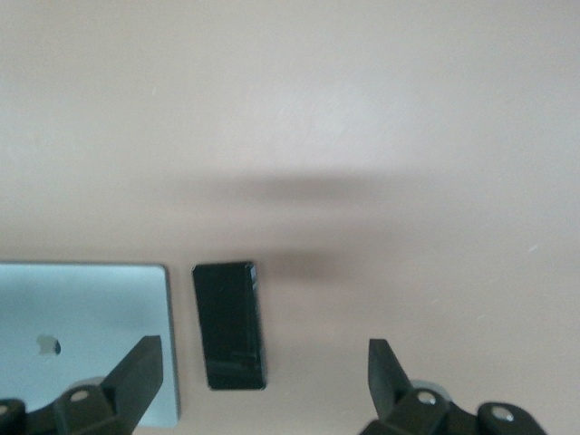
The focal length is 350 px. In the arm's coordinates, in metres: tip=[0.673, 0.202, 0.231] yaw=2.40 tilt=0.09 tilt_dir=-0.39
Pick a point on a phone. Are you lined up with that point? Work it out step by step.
Phone: pixel (228, 323)
Going straight down, the gripper lands at: (298, 241)
Gap right in the picture ~ -0.082 m
Gap up in the picture ~ -0.095 m
Picture right, in the arm's axes = (cos(yaw), sin(yaw)) = (cos(2.40), sin(2.40)) = (-0.737, 0.675)
Picture up, in the arm's axes = (-sin(yaw), cos(yaw)) = (-0.675, -0.737)
Move = gap right * picture right + gap up * picture up = -0.082 * (-0.737, 0.675) + (-0.095) * (-0.675, -0.737) = (0.125, 0.015) m
Target = tip + move = (0.673, 0.202) + (0.125, 0.015) = (0.798, 0.217) m
Length of the move = sqrt(0.125**2 + 0.015**2) = 0.126 m
Lined up (within 0.02 m)? 0.126 >= 0.02, so no
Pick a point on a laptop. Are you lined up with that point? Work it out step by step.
Laptop: pixel (86, 336)
Going straight down, the gripper lands at: (298, 241)
Gap right in the picture ~ -0.259 m
Gap up in the picture ~ -0.118 m
Picture right, in the arm's axes = (cos(yaw), sin(yaw)) = (cos(2.40), sin(2.40)) = (-0.737, 0.675)
Picture up, in the arm's axes = (-sin(yaw), cos(yaw)) = (-0.675, -0.737)
Move = gap right * picture right + gap up * picture up = -0.259 * (-0.737, 0.675) + (-0.118) * (-0.675, -0.737) = (0.271, -0.088) m
Target = tip + move = (0.673, 0.202) + (0.271, -0.088) = (0.944, 0.114) m
Length of the move = sqrt(0.271**2 + (-0.088)**2) = 0.285 m
Lined up (within 0.02 m)? 0.285 >= 0.02, so no
